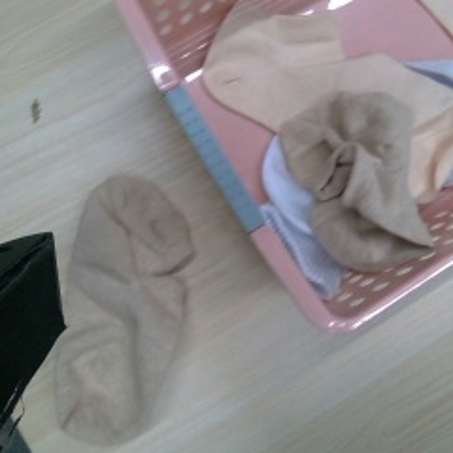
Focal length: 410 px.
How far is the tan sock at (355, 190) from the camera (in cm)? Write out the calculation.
True span ≈ 11.1 cm
Opposite edges: (341, 93), (368, 270)
Apparent span = √((368 − 341)² + (270 − 93)²) = 179 px
Distance = focal length × true span ÷ apparent span = 410 × 11.1 ÷ 179 = 25.4 cm
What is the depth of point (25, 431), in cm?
26.9
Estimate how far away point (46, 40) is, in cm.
28.1
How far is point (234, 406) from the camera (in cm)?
27.6
